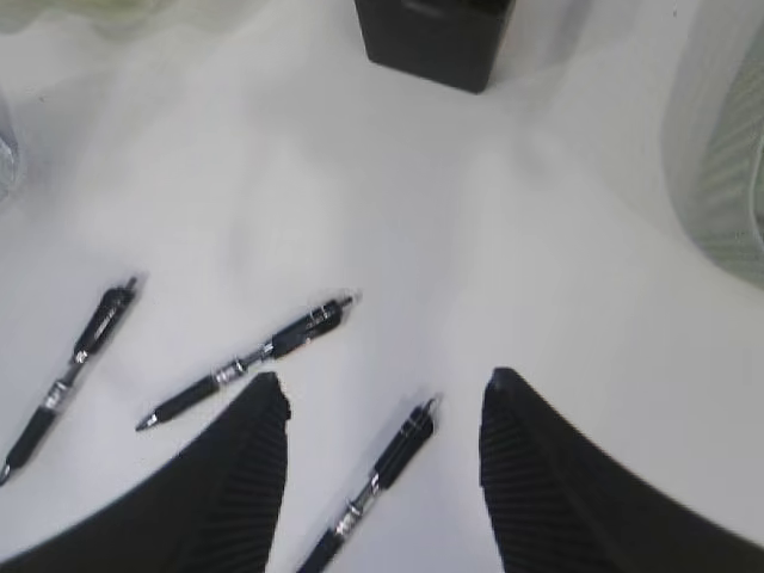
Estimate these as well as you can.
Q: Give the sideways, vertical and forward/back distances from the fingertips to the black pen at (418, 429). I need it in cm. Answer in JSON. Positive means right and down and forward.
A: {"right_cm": 2.5, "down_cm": 14.6, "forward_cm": 15.9}
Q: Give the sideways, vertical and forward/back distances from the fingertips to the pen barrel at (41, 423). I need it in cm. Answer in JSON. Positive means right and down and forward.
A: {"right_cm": -19.5, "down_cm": 15.5, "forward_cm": 18.3}
